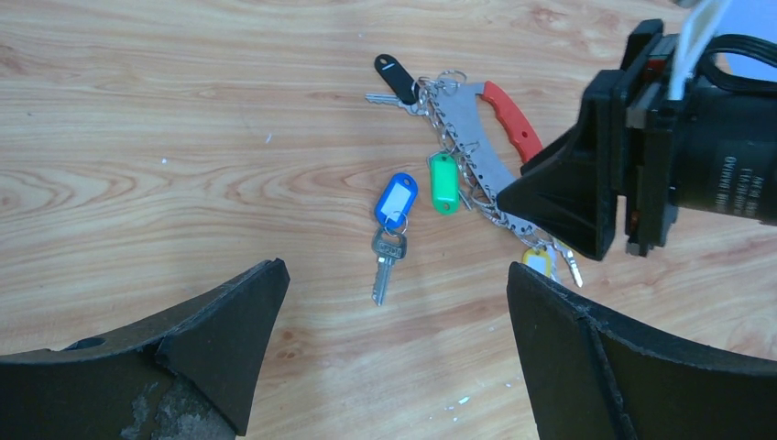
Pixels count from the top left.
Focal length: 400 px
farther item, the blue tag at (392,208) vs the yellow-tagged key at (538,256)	The yellow-tagged key
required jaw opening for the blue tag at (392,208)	2 centimeters
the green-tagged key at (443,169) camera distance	31 centimeters
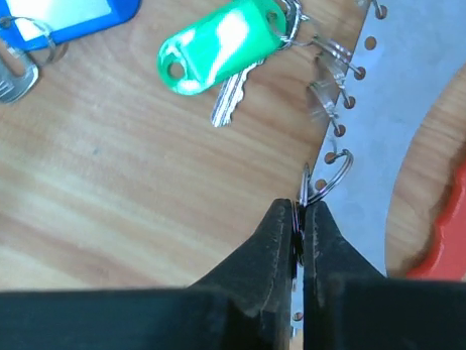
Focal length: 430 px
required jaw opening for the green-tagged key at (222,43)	2 centimeters
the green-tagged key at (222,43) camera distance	15 centimeters
